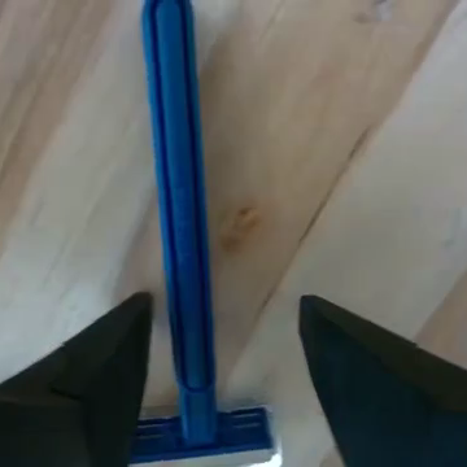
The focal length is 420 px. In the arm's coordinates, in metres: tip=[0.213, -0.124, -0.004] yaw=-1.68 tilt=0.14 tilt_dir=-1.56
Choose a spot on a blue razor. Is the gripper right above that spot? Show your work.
Blue razor: pixel (178, 234)
Where the gripper would land: (226, 311)
Gap right in the picture: about -0.014 m
Gap up in the picture: about 0.026 m
Picture right, in the arm's axes = (cos(yaw), sin(yaw)) = (cos(-1.68), sin(-1.68)) = (-0.109, -0.994)
Picture up, in the arm's axes = (-sin(yaw), cos(yaw)) = (0.994, -0.109)
Move = gap right * picture right + gap up * picture up = -0.014 * (-0.109, -0.994) + 0.026 * (0.994, -0.109) = (0.027, 0.011) m
Goal = tip + move = (0.213, -0.124) + (0.027, 0.011) = (0.240, -0.113) m
Distance to move = sqrt(0.027^2 + 0.011^2) = 0.029 m
Lined up (within 0.02 m)? 0.029 >= 0.02, so no
